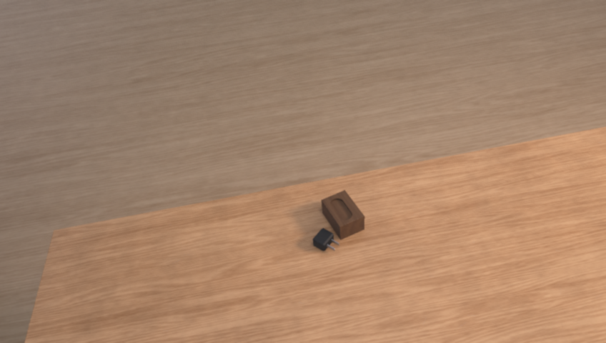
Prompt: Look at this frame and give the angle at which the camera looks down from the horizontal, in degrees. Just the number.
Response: 45

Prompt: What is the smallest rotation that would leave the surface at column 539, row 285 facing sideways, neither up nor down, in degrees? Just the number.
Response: 90

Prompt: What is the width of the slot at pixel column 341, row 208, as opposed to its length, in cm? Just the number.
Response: 2.4

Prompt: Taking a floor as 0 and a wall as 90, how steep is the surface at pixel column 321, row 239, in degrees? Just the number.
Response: 2

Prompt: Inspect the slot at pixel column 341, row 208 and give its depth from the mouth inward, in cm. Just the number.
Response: 0.5

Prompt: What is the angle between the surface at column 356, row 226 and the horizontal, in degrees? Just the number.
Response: 90

